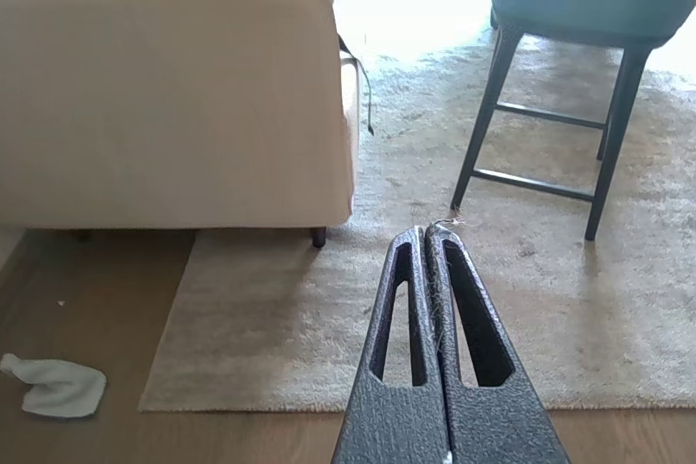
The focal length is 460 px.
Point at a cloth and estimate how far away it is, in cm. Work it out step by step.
Position in the image: (56, 387)
Endpoints: (47, 417), (54, 358)
Span in the image = sqrt((54 - 47)^2 + (417 - 358)^2) = 59 px
Physical span ≈ 12.0 cm
Distance = focal length * physical span / span in the image = 460 * 12.0 / 59 = 93.6 cm
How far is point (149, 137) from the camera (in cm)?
87.5
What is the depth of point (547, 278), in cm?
114.7
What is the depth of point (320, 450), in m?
0.901
